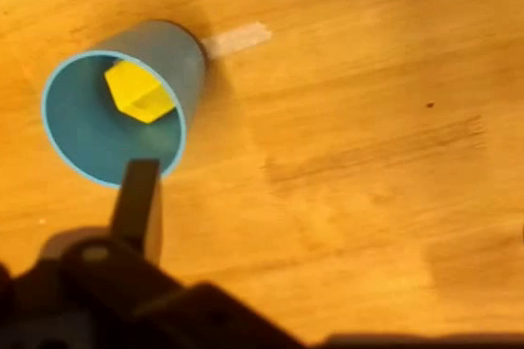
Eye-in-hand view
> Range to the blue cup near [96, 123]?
About 15.5 in.
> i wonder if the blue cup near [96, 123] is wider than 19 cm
No.
